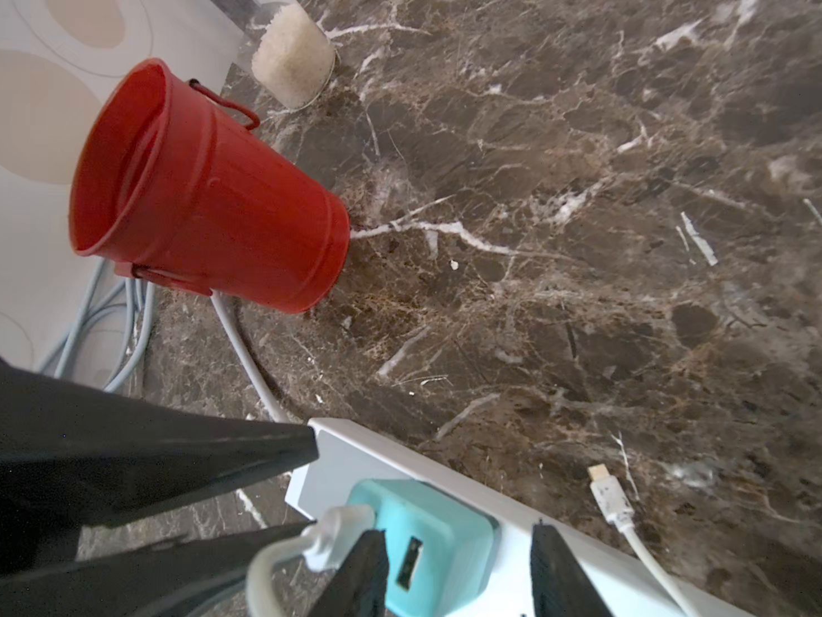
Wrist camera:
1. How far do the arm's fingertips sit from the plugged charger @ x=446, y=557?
about 1.5 centimetres
